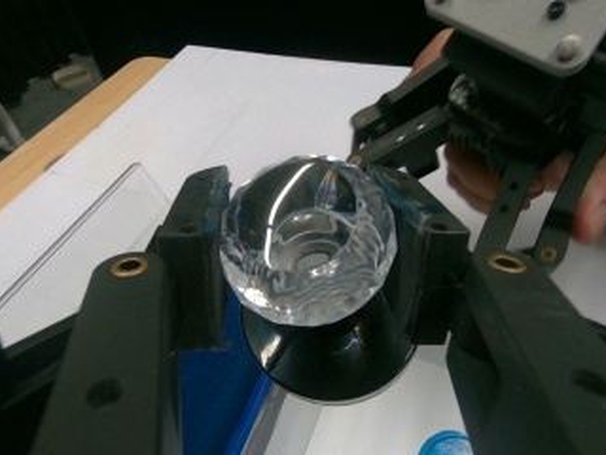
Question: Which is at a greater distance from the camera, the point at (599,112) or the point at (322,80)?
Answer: The point at (322,80)

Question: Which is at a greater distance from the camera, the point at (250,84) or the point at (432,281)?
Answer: The point at (250,84)

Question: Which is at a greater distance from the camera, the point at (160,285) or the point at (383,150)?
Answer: The point at (383,150)

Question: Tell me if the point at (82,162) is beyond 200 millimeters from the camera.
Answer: Yes

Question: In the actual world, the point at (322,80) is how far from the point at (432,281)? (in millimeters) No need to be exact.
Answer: 443 millimeters

